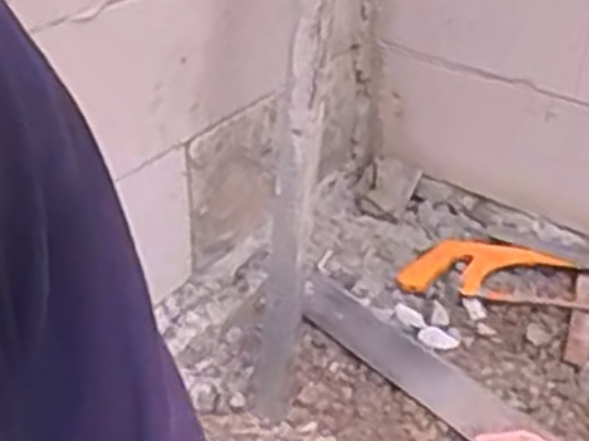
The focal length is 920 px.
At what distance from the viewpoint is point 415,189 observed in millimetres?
1382

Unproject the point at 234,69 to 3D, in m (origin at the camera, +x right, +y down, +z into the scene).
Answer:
(-0.070, -0.181, 1.107)

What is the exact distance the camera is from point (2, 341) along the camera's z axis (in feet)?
0.77

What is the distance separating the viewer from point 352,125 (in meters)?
1.37

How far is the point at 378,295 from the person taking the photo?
1247mm

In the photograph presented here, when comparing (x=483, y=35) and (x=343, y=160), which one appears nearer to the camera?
(x=483, y=35)

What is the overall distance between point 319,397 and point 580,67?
0.54m

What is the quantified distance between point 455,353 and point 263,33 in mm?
459

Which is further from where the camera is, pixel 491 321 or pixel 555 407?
pixel 491 321

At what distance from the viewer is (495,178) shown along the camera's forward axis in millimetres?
1311

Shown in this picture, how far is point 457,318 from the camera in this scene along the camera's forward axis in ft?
3.92

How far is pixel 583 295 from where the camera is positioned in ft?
3.98

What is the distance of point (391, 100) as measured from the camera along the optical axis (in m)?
1.35

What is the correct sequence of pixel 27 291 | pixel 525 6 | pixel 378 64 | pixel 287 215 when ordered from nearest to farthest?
pixel 27 291
pixel 287 215
pixel 525 6
pixel 378 64

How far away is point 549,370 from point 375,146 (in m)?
0.45

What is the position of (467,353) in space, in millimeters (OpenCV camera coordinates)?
(215, 166, 1138)

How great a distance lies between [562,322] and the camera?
1.16 metres

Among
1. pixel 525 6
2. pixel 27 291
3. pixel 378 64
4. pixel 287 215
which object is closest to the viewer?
pixel 27 291

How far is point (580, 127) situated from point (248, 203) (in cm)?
45.7

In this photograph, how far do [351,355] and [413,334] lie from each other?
91 mm

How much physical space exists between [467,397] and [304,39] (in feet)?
1.48

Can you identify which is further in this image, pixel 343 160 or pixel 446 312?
pixel 343 160

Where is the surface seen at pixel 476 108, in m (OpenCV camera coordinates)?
(0.257, -0.159, 1.275)
